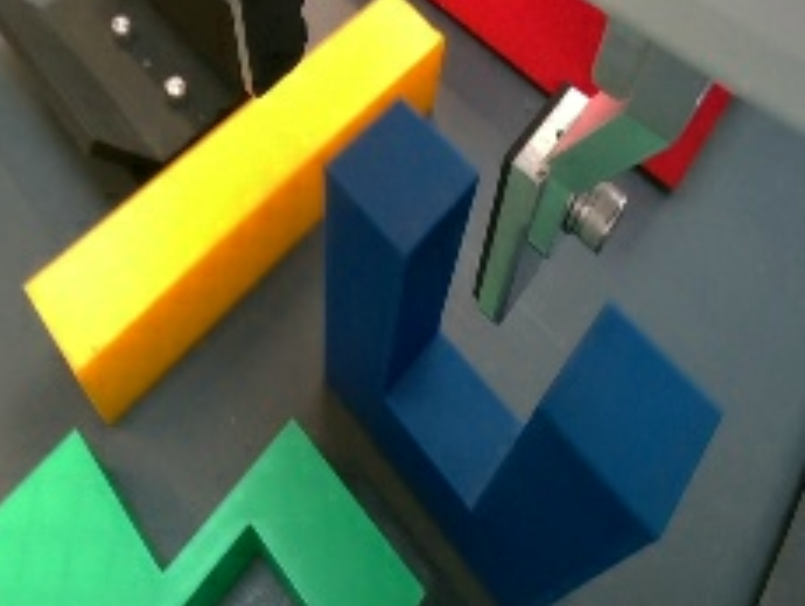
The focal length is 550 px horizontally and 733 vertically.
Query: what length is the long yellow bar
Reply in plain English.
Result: That's around 19.4 centimeters.
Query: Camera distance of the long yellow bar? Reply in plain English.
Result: 19.9 centimeters.
